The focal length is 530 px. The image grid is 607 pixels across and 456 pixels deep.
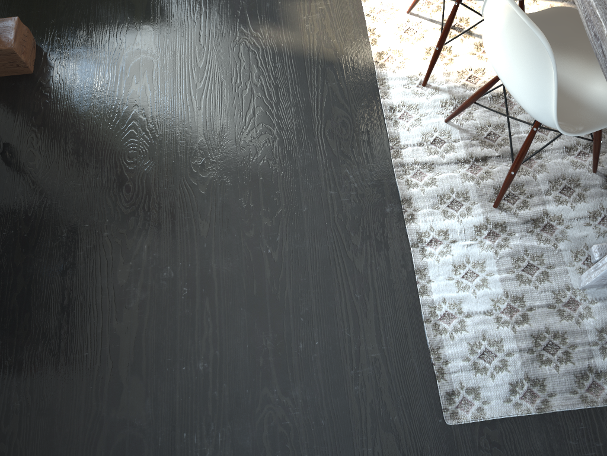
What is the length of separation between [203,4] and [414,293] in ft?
5.16

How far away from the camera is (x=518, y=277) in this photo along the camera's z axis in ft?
5.70

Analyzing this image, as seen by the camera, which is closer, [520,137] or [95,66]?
[520,137]

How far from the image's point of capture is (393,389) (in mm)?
1628

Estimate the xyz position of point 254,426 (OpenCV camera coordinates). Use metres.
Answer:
(-0.15, 0.61, 1.61)

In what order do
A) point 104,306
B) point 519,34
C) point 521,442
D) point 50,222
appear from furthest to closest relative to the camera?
1. point 50,222
2. point 104,306
3. point 521,442
4. point 519,34

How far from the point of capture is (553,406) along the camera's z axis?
1.56 m

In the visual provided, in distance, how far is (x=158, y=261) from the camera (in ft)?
6.07

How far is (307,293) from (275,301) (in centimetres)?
11

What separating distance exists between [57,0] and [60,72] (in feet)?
1.41

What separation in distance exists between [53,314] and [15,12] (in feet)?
4.85

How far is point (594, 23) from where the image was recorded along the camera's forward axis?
1.19 m

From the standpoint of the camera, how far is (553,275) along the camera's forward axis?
5.69ft

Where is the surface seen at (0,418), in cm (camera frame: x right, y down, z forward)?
(-96, 60, 167)

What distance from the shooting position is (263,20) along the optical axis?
2.28 meters

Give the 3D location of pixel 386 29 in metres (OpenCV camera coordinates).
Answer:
(0.35, -0.83, 2.21)

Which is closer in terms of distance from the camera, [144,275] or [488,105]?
[144,275]

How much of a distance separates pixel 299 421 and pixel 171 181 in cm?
98

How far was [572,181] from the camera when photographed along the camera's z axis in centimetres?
187

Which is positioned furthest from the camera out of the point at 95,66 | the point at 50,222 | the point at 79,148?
the point at 95,66

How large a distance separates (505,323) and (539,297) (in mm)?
147

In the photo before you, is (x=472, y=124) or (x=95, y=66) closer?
(x=472, y=124)

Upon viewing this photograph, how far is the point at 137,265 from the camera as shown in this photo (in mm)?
1849
